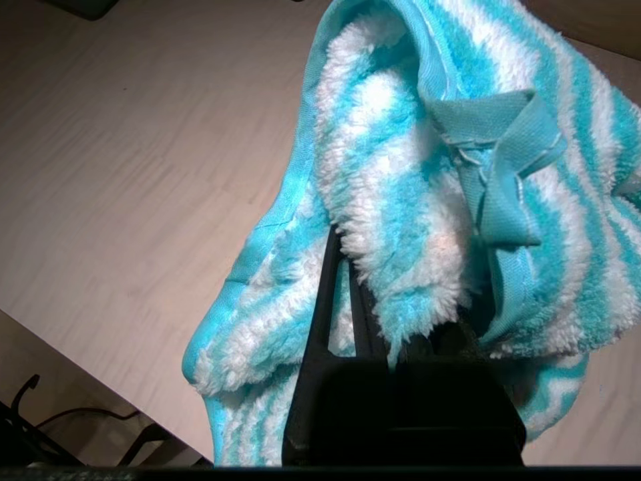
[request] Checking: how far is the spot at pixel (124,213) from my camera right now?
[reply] 44 centimetres
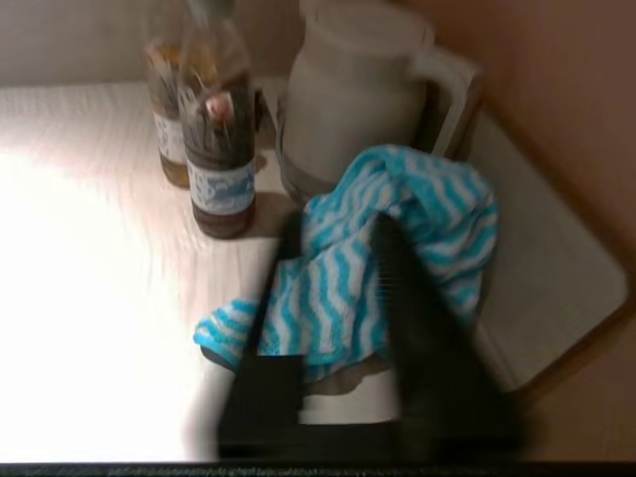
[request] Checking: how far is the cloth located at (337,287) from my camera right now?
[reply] 32 centimetres
